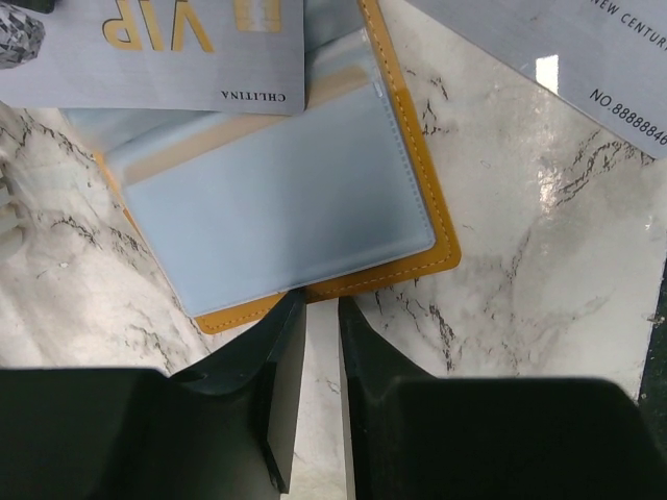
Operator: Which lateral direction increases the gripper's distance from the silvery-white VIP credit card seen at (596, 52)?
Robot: Left.
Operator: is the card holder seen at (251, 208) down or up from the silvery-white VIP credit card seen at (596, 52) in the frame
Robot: Down.
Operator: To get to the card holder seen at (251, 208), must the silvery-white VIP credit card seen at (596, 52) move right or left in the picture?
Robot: Left.
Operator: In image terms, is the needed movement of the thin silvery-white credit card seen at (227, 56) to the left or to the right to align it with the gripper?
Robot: Right.
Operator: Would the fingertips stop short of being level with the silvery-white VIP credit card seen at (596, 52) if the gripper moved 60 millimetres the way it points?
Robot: No.
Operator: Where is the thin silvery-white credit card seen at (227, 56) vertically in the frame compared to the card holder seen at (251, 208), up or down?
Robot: Up.
